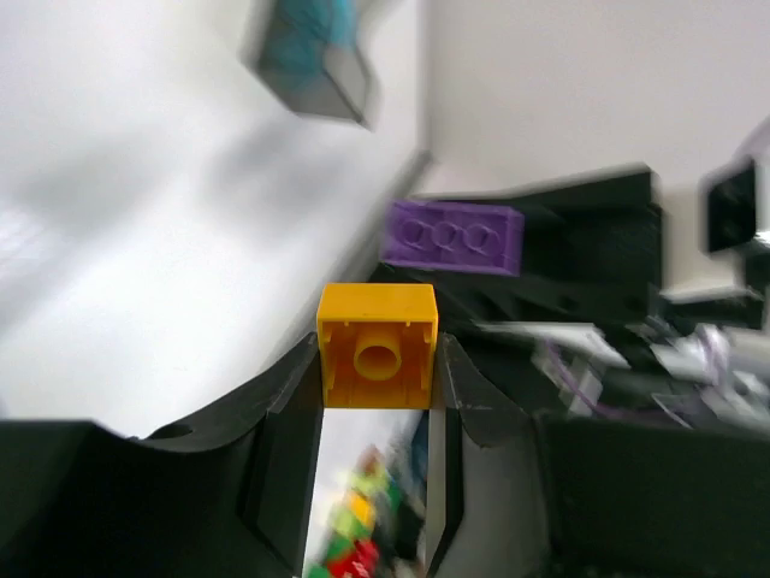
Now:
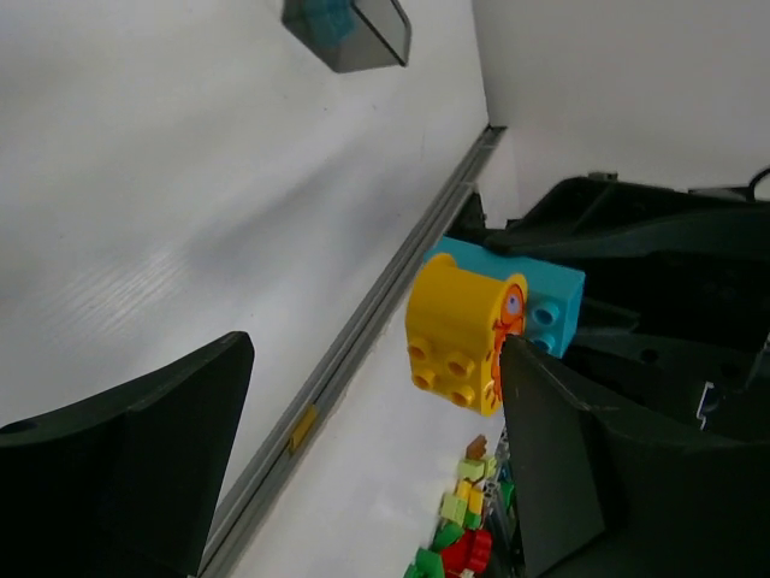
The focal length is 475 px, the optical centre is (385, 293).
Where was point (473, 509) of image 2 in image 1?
[359, 518]
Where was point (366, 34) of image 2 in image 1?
[333, 92]
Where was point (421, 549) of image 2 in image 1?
[308, 561]
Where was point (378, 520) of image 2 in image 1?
hidden
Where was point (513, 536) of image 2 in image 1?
[389, 536]
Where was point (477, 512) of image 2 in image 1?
[363, 521]
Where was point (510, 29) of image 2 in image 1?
[453, 67]
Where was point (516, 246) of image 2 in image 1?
moved
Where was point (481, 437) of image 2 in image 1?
[372, 446]
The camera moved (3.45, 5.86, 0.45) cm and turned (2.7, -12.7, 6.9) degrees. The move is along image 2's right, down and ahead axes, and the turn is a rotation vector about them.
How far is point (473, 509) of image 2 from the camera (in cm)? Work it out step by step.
In image 1: (359, 518)
Lens distortion: small
Without the rotation = (359, 518) rotated by (-2.7, 12.7, -6.9) degrees = (496, 546)
Parallax in y = 546 - 509 = 37 px
Pixels from centre = 546 - 293 = 253 px
Depth = (focal length * move down - pixels from centre * move ahead) / parallax = (475 * 5.86 - 253 * 0.45) / 37 = (2783.5 - 113.85) / 37 = 2669.65 / 37 = 72.2 cm
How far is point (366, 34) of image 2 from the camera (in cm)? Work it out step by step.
In image 1: (333, 92)
Lens distortion: small
Without the rotation = (333, 92) rotated by (-2.7, 12.7, -6.9) degrees = (416, 120)
Parallax in y = 120 - 34 = 86 px
Pixels from centre = 120 - 293 = -173 px
Depth = (focal length * move down - pixels from centre * move ahead) / parallax = (475 * 5.86 - (-173) * 0.45) / 86 = (2783.5 - (-77.85)) / 86 = 2861.35 / 86 = 33.3 cm
